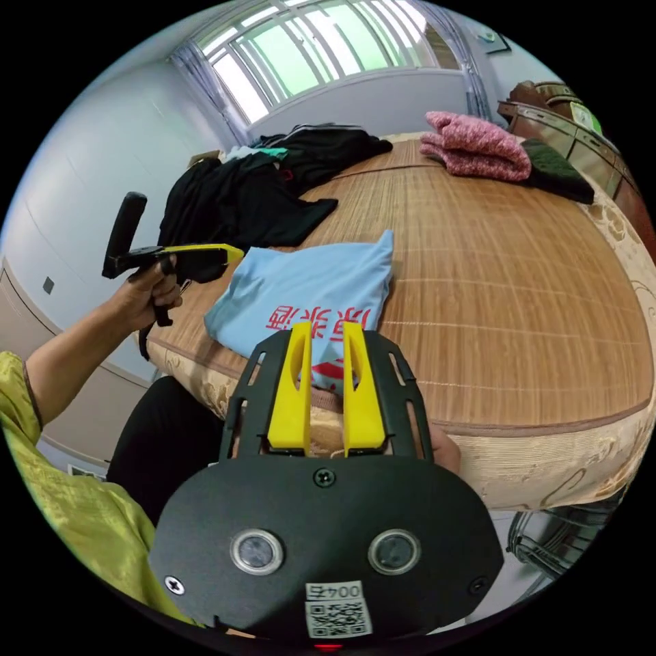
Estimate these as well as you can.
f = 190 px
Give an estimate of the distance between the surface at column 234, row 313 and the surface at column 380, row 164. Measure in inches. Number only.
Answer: 35.9
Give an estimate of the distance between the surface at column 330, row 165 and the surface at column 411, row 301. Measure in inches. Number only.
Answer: 35.2
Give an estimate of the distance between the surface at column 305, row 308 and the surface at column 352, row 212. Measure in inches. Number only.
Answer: 15.3
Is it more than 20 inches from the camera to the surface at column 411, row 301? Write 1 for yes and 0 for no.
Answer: 0
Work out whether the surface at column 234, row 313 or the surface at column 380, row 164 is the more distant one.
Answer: surface at column 380, row 164
